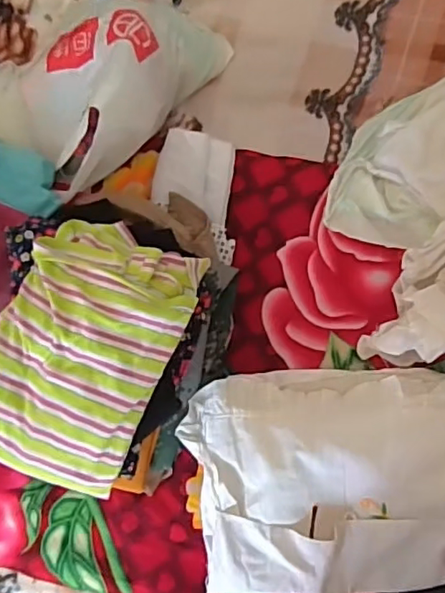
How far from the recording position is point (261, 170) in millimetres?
801

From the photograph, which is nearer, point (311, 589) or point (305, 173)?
point (311, 589)

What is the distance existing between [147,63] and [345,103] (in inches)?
11.79

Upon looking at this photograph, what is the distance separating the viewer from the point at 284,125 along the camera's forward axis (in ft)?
2.775

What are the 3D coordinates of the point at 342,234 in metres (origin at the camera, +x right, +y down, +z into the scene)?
(0.162, -0.084, 0.748)

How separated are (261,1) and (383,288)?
48.9cm

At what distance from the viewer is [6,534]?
0.783m

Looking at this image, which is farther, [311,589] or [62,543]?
[62,543]

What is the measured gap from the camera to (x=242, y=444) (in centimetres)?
67.3

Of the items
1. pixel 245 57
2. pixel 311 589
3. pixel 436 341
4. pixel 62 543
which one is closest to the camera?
pixel 436 341

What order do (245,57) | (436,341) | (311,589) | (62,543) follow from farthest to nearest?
(245,57), (62,543), (311,589), (436,341)

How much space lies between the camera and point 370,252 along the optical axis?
29.04 inches

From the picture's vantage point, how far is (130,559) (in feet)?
2.470

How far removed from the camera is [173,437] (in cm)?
68.3

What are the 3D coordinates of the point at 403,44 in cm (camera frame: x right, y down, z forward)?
(27.0, -37.7, 81.5)

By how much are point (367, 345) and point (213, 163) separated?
313 mm

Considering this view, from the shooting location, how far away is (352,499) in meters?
0.677

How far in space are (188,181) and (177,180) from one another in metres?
0.017

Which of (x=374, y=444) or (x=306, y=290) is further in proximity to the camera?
(x=306, y=290)

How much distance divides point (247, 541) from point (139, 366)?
0.917 feet

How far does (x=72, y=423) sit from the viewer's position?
57.9cm

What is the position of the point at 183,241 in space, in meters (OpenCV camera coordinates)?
(-0.050, -0.073, 0.747)

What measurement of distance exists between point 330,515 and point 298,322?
0.241 m
